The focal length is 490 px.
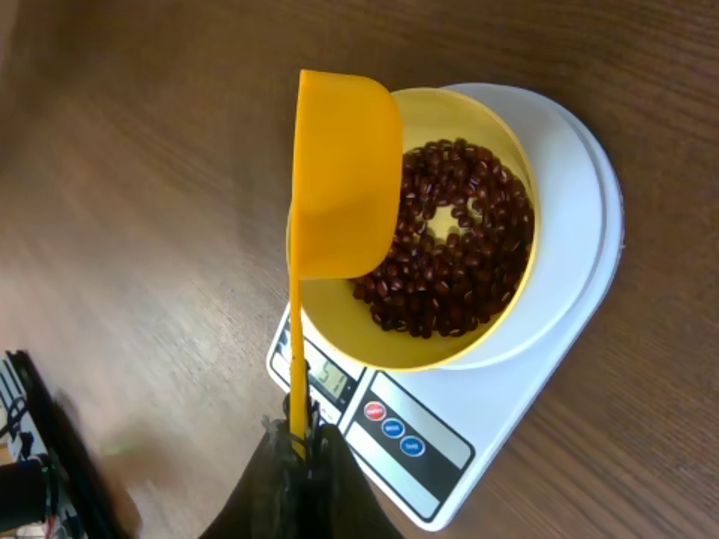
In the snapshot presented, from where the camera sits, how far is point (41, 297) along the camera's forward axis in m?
0.574

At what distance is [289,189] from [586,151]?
0.203 m

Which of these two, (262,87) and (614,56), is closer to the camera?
(614,56)

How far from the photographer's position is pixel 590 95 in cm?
25.1

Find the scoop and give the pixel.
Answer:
(343, 178)

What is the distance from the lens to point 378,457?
0.281m

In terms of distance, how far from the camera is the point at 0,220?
2.206ft

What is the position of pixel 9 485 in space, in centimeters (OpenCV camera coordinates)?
(-33.4, 20.7, 43.0)

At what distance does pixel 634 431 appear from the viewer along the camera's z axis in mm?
230

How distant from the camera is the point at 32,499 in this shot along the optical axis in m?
0.437

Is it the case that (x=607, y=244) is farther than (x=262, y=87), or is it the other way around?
(x=262, y=87)

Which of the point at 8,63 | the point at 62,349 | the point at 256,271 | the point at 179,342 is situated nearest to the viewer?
the point at 256,271

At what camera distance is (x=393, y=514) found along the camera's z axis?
0.957 feet

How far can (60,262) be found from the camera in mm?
553

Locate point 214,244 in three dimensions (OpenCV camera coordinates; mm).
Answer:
(-121, -21, 398)

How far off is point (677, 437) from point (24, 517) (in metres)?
0.526

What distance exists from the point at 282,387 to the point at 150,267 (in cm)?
20.7

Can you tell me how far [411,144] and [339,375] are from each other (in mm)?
142
